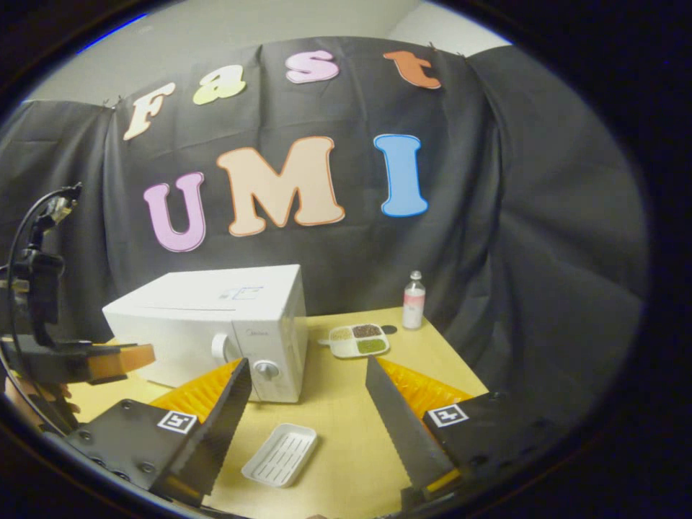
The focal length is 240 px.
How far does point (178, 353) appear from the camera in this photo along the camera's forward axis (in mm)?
310

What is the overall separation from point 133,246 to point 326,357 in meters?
0.881

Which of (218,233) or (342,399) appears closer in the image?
(342,399)

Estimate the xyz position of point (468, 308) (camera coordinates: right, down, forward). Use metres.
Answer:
(0.509, 0.215, 0.827)

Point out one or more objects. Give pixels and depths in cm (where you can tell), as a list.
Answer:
- white ribbed tray (280, 454)
- small bottle (413, 301): 62.2 cm
- table (347, 411): 35.4 cm
- microwave (217, 317): 30.4 cm

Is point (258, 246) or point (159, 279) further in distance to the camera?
point (258, 246)

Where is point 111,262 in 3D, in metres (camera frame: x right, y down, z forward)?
(-1.039, 0.004, 0.621)

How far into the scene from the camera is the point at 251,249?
675 mm

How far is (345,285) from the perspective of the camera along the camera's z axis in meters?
0.740

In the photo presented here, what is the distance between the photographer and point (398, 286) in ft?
2.495

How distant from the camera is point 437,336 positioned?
1.960 feet

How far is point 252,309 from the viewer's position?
0.326 meters

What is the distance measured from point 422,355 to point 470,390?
0.180 m

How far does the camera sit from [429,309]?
799 millimetres

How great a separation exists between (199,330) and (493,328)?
103.3 centimetres

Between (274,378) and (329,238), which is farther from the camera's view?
(329,238)

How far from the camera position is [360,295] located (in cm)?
75.7

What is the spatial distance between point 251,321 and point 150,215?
719 mm
